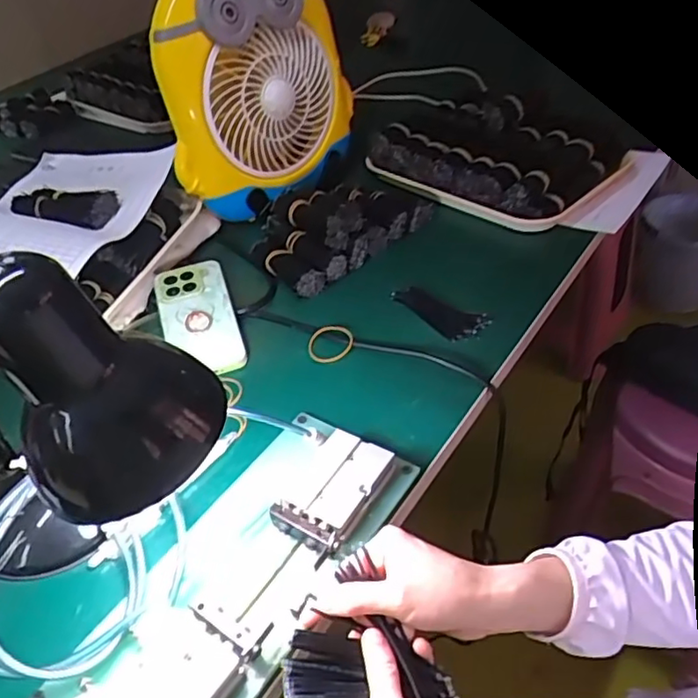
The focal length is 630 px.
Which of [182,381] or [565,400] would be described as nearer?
[182,381]

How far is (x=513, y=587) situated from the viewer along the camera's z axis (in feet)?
1.286

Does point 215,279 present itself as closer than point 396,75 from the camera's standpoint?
Yes

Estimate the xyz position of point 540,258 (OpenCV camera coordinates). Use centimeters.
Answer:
(21.2, -10.0, 70.1)

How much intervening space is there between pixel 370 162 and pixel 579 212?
0.912ft

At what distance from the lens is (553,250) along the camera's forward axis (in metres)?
0.708

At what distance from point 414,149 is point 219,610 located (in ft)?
1.994

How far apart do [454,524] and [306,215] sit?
2.355 ft

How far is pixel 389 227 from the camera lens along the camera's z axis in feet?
2.392

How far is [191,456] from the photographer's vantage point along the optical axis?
0.352 meters

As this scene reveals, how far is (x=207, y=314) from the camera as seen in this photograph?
0.646 meters

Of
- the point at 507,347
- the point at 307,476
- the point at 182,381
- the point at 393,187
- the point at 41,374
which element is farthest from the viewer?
the point at 393,187

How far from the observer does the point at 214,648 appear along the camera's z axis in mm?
387

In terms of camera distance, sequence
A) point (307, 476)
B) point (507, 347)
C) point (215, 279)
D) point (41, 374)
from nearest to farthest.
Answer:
point (41, 374)
point (307, 476)
point (507, 347)
point (215, 279)

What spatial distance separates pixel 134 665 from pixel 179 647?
2.9cm

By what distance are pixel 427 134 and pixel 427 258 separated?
19.6cm

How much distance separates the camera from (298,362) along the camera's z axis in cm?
61.7

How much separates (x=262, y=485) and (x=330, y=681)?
0.147 metres

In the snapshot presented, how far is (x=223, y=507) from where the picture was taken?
1.546 feet

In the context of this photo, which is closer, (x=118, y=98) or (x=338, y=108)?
(x=338, y=108)

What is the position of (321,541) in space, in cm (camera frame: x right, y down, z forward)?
(-1.9, 13.2, 43.4)

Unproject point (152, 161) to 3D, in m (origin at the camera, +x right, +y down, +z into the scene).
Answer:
(-0.232, -0.222, 0.747)

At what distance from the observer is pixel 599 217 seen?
0.736m
